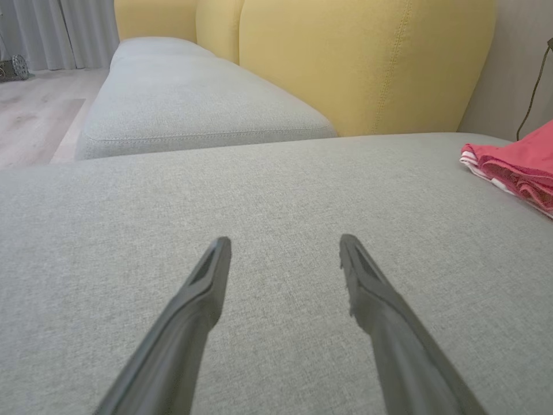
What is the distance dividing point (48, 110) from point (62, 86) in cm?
72.0

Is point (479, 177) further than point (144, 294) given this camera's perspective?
Yes

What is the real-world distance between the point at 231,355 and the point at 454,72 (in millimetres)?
753

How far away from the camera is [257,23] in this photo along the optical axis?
1.19 meters

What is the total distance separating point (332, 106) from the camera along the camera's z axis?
756mm

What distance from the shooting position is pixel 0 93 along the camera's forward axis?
79.47 inches

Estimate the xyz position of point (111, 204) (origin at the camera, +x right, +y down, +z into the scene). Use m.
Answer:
(-0.145, -0.002, 0.249)

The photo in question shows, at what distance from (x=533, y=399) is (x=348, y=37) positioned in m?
0.73

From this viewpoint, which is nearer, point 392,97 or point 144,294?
point 144,294

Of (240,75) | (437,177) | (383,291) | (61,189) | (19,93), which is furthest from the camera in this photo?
(19,93)

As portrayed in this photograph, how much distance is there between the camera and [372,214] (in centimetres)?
25.5

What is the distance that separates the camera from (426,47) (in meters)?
0.57

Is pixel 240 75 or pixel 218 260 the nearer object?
pixel 218 260

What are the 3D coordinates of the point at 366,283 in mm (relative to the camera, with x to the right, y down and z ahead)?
(25, 21, 78)

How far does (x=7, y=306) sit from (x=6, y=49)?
3732 millimetres

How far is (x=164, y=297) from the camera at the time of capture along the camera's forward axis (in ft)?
0.56

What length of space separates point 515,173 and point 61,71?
145.95 inches

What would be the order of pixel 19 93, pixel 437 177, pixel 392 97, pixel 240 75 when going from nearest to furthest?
pixel 437 177 < pixel 392 97 < pixel 240 75 < pixel 19 93

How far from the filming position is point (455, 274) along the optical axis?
0.667ft

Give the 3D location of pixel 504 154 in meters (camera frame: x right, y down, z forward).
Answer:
(0.284, -0.066, 0.340)

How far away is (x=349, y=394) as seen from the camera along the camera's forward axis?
0.14 metres

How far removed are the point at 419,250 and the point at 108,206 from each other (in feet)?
0.87

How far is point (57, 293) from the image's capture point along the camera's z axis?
0.17m
